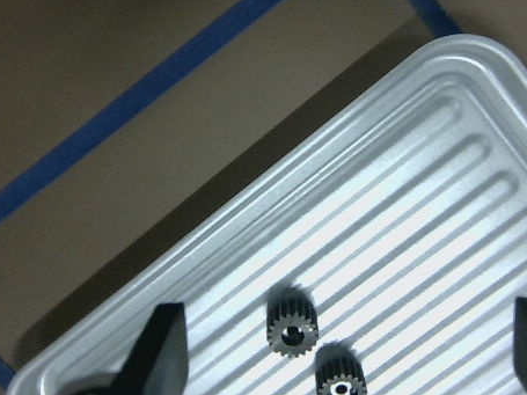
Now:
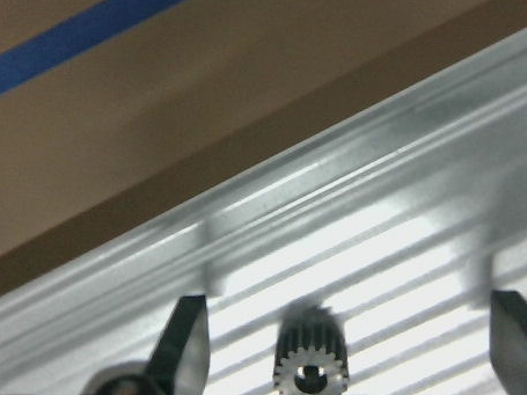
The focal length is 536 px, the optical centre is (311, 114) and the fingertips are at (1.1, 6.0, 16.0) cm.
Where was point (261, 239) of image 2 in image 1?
[240, 249]
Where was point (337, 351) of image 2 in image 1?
[306, 313]
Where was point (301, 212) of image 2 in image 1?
[263, 226]
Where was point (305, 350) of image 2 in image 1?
[284, 317]
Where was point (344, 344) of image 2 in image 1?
[312, 307]
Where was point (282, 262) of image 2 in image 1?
[258, 262]
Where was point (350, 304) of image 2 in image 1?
[311, 280]
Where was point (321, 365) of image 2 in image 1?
[298, 325]
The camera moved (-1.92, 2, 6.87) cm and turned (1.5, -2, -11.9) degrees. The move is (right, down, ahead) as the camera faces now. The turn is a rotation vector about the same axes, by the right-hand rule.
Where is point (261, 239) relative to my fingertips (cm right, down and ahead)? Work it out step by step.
Same point in image 1: (240, 249)
Lens distortion: small
With the camera's turn undone = (240, 249) rotated by (-1.5, 2, 11.9) degrees = (231, 248)
Shift in x = 231 - 261 = -30 px
Pixels from centre = 231 - 311 = -80 px
Depth = (focal length · move right - pixels from centre · move ahead) / shift = (536 · (-1.92) - (-80) · 6.87) / (-30) = (-1029.12 - (-549.6)) / (-30) = -479.52 / (-30) = 16.0 cm
Right of the camera = (x - centre x) · depth / focal length = (261 - 311) · 16.0 / 536 = -1.5 cm
Down from the camera = (y - centre y) · depth / focal length = (239 - 114) · 16.0 / 536 = 3.7 cm
Offset = (right, down, depth) - fingertips = (-1.5, 3.7, 16.0) - (1.1, 6.0, 16.0) = (-2.6, -2.3, 0.0) cm
Between the fingers? no
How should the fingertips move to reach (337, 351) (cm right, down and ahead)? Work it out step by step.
Same point in image 1: (306, 313)
Lens distortion: small
With the camera's turn undone = (306, 313) rotated by (-1.5, 2, 11.9) degrees = (282, 325)
Shift in x = 282 - 337 = -55 px
Pixels from centre = 282 - 311 = -29 px
Depth = (focal length · move right - pixels from centre · move ahead) / shift = (536 · (-1.92) - (-29) · 6.87) / (-55) = (-1029.12 - (-199.23)) / (-55) = -829.89 / (-55) = 15.1 cm
Right of the camera = (x - centre x) · depth / focal length = (337 - 311) · 15.1 / 536 = 0.7 cm
Down from the camera = (y - centre y) · depth / focal length = (351 - 114) · 15.1 / 536 = 6.7 cm
Offset = (right, down, depth) - fingertips = (0.7, 6.7, 15.1) - (1.1, 6.0, 16.0) = (-0.4, 0.7, -0.9) cm
Between the fingers? yes
